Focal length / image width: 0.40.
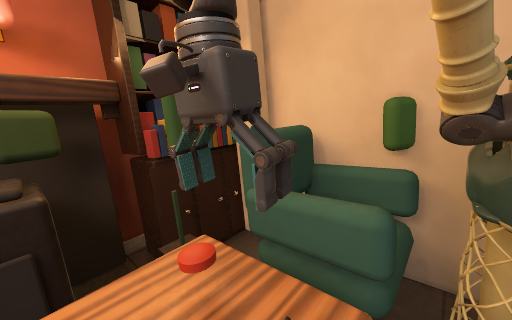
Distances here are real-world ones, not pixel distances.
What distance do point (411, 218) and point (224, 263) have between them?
1.46 m

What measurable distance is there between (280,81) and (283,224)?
1370mm

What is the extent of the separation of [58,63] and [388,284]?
2780 millimetres

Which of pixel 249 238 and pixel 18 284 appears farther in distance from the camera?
pixel 249 238

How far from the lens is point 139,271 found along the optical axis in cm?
63.5

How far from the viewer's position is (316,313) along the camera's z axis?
44.6 centimetres

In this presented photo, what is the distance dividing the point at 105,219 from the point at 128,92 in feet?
3.67

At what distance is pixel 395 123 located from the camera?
135.6cm

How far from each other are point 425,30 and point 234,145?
5.718 feet

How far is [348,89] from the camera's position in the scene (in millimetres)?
1609

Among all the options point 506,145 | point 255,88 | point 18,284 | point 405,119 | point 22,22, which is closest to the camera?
point 255,88

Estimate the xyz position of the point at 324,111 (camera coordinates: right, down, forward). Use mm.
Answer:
(560, -397, 1764)

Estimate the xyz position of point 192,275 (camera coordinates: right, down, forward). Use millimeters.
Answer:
(-176, 319, 596)

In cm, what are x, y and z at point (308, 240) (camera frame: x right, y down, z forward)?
(25.3, 38.8, 103.9)

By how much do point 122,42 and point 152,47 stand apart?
28.6 centimetres

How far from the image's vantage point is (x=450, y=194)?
1.33m

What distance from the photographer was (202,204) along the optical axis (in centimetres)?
205.3

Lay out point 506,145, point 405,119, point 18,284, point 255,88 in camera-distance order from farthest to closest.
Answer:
1. point 405,119
2. point 18,284
3. point 506,145
4. point 255,88

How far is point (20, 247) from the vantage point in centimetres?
93.0

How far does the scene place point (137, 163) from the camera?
6.299 feet

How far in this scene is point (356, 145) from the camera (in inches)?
64.81

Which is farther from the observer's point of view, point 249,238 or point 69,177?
point 249,238

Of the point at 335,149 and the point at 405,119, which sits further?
the point at 335,149
